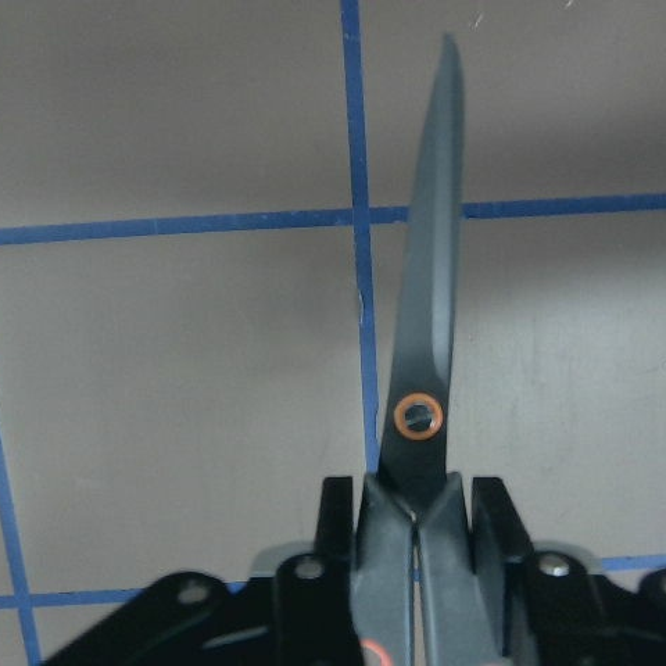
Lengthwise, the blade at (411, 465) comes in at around 99 mm.
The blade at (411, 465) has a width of 12 mm.
